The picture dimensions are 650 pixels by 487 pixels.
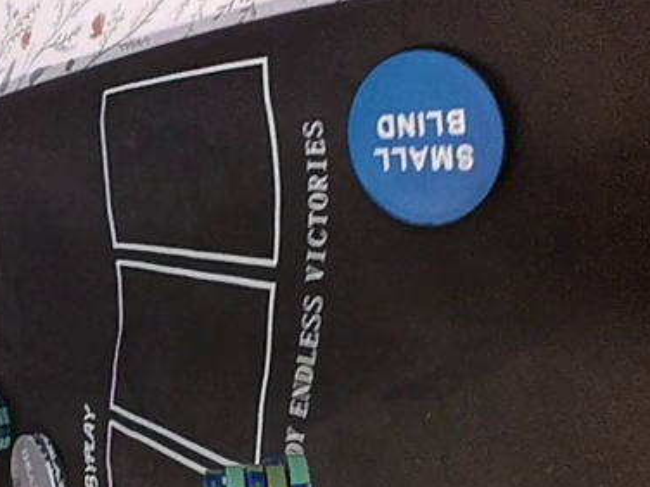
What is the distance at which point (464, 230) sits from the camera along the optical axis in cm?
16.3

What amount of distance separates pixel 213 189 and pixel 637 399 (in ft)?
0.523

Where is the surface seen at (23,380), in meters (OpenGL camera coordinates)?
(-0.182, -0.083, -0.318)

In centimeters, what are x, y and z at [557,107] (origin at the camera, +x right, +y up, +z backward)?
(6.1, 3.5, -14.4)

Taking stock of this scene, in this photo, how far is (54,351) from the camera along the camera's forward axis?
0.293m

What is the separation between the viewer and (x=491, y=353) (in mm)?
155

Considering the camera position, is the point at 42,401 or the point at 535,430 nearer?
the point at 535,430

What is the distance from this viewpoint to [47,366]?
0.299 meters

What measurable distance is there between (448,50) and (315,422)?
0.404 ft

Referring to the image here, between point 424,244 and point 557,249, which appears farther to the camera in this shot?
point 424,244

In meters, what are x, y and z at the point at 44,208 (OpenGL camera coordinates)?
(-0.153, 0.021, -0.297)

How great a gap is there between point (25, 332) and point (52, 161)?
0.108 m

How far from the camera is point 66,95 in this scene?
0.900ft

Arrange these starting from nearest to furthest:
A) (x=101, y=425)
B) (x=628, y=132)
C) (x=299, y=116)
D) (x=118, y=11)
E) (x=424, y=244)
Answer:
(x=628, y=132)
(x=424, y=244)
(x=299, y=116)
(x=101, y=425)
(x=118, y=11)

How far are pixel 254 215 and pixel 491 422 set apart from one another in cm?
10.7

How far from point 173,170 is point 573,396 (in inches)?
6.57

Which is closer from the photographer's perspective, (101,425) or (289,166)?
(289,166)

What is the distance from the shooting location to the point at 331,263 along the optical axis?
0.189 metres

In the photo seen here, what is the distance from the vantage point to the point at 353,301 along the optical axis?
0.603 feet

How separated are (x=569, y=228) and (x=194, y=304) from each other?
14.4cm

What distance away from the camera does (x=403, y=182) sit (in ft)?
0.553

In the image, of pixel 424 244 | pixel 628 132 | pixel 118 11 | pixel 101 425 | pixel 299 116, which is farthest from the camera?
pixel 118 11

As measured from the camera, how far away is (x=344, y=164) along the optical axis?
0.184 m
